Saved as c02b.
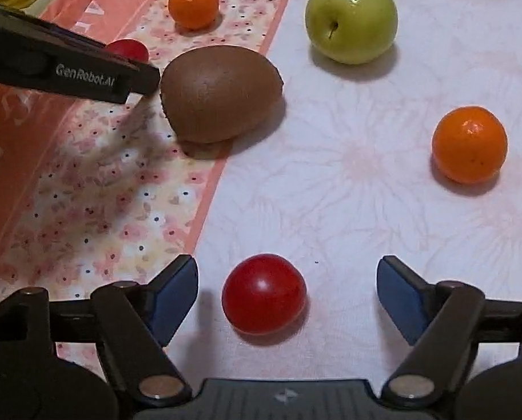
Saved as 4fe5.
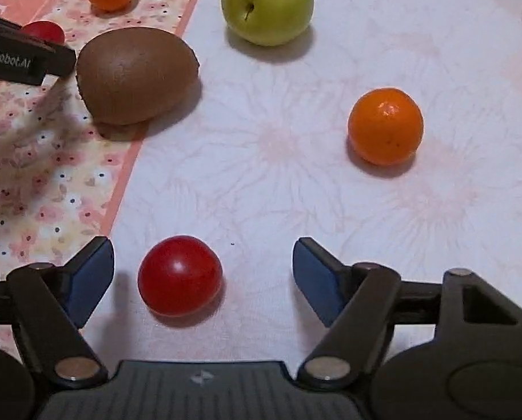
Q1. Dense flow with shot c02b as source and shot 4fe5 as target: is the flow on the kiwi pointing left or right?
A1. Left

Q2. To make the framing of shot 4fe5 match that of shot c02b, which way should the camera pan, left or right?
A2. Left

